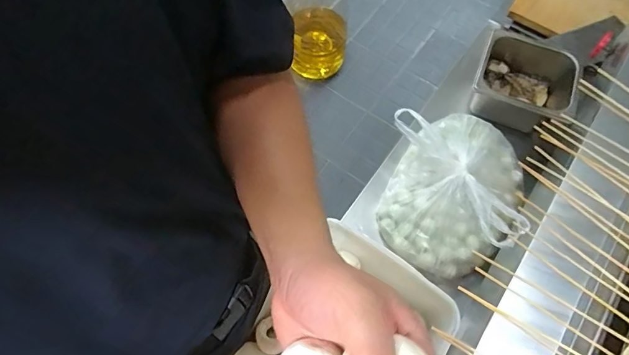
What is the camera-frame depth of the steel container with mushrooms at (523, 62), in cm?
72.8
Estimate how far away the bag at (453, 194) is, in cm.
62.9
